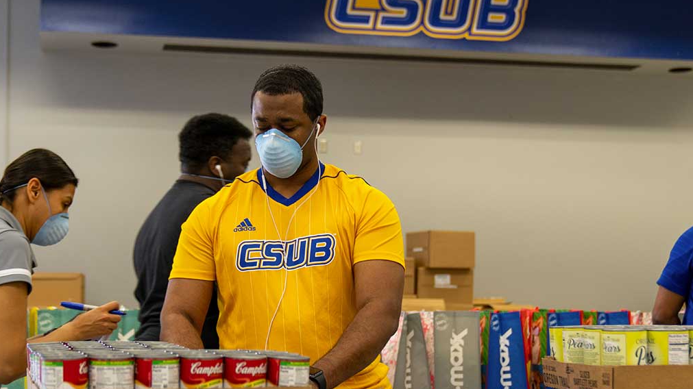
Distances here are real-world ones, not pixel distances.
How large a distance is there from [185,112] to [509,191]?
287 centimetres

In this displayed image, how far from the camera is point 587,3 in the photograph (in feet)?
26.6

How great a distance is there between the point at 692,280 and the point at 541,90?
17.1 ft

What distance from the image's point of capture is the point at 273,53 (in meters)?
8.18

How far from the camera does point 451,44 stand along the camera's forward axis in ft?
25.6

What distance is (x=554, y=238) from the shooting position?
8.76 metres

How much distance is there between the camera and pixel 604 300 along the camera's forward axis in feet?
28.8

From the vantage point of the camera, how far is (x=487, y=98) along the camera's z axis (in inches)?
342

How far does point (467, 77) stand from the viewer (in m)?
8.64

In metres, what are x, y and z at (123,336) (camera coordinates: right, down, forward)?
(-0.93, 0.59, 4.08)

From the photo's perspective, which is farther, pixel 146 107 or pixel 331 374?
pixel 146 107

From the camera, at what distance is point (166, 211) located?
3144 mm

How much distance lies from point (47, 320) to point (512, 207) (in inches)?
213

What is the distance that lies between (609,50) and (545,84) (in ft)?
2.55

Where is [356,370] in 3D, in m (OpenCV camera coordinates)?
(0.02, 0.38, 2.10)

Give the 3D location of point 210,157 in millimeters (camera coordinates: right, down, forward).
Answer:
(-458, -122, 3321)

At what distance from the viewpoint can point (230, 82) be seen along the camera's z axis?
8156mm

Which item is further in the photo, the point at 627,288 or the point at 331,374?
the point at 627,288

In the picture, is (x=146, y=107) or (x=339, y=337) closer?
(x=339, y=337)

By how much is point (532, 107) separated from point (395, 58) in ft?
4.30

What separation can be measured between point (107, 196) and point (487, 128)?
129 inches
